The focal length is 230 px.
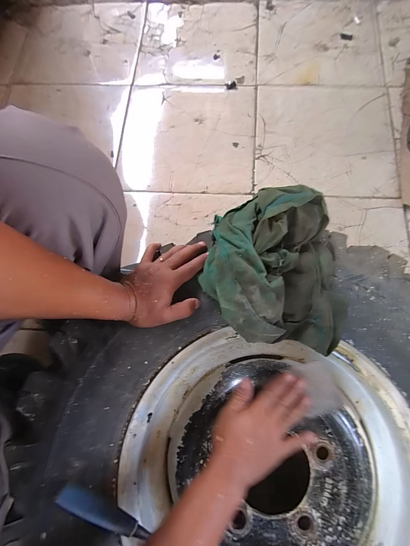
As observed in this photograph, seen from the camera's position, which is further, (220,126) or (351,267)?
(220,126)

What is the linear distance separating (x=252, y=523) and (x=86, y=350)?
0.35 m

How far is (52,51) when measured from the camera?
41.90 inches

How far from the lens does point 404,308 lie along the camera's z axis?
12.43 inches

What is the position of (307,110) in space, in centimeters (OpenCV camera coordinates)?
(31.7, -47.5, 75.2)

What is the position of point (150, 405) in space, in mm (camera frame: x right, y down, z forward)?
(-84, 212, 344)

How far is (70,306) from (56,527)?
0.29 metres

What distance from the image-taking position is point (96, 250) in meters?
0.28

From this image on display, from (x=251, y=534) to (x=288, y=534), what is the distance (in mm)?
53

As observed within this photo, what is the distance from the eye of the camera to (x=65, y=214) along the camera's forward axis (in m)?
0.23

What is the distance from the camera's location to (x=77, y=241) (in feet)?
0.85

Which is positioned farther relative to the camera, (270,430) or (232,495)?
(270,430)

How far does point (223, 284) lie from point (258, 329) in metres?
0.07

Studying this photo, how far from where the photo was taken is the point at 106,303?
0.928ft

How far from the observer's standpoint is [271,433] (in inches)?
11.37

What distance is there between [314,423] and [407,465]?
0.454 ft

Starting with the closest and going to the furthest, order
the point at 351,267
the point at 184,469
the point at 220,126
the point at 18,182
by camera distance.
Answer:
the point at 18,182, the point at 184,469, the point at 351,267, the point at 220,126

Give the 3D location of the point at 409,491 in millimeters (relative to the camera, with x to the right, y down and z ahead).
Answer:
(294, 315, 265)

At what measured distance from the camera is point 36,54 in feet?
3.56

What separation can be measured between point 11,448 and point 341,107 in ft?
3.68

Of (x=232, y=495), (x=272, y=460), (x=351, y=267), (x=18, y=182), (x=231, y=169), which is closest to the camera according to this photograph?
(x=18, y=182)

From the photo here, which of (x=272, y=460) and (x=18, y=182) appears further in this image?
(x=272, y=460)

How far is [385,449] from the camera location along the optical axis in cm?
30.3
